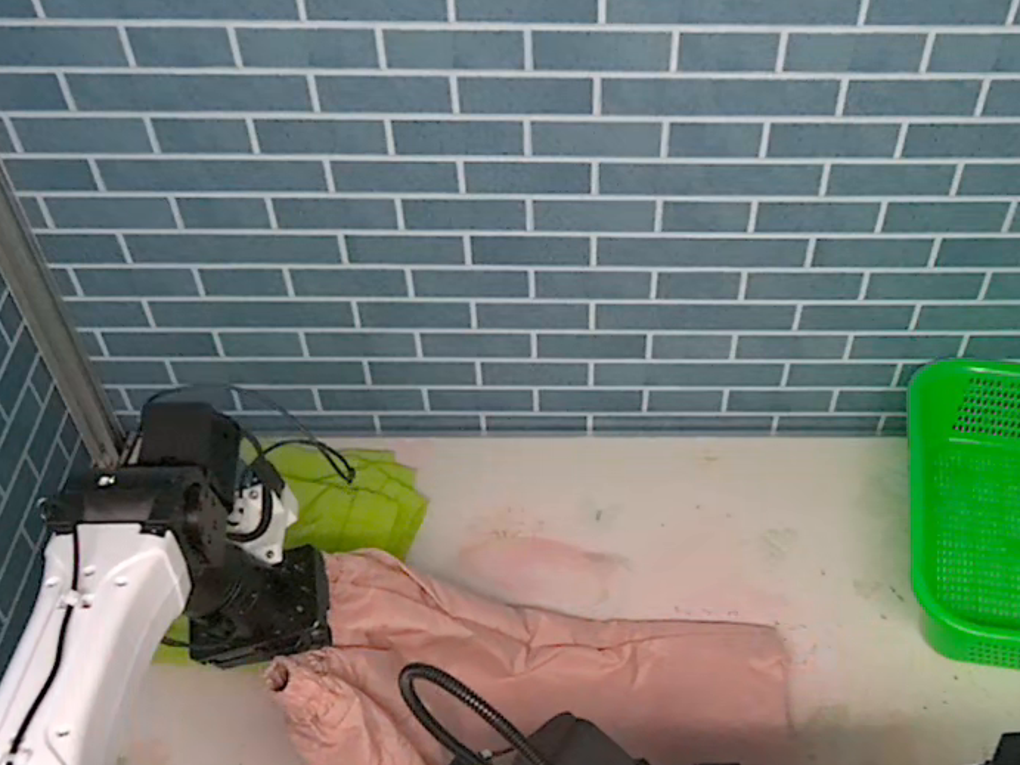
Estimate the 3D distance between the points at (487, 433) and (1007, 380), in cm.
59.4
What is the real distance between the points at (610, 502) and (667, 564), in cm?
10.1
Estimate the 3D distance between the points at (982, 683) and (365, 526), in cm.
62.5
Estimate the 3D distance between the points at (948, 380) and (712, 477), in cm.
27.9
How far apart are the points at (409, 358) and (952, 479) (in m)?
0.622
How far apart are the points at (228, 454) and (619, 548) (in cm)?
52.5
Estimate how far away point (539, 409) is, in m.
1.269
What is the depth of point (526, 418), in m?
1.274
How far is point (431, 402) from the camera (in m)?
1.262
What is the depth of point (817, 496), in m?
1.209
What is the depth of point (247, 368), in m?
1.220
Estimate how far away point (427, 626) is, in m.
0.910
